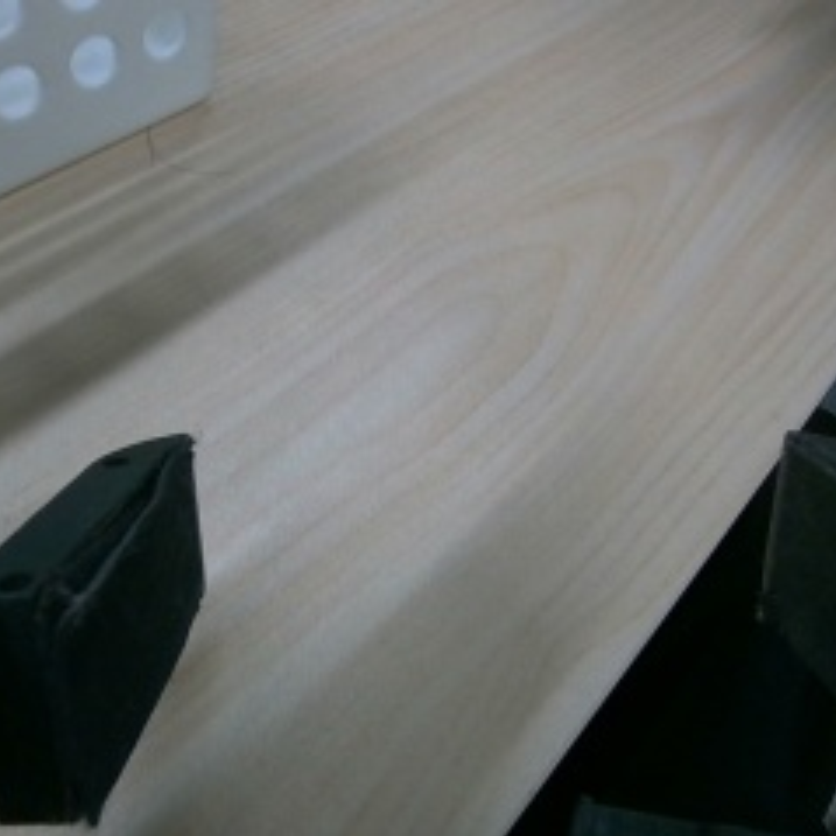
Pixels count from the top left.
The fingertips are 20 mm off the work surface.
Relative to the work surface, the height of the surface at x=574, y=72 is 0 mm.
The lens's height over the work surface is 118 mm.
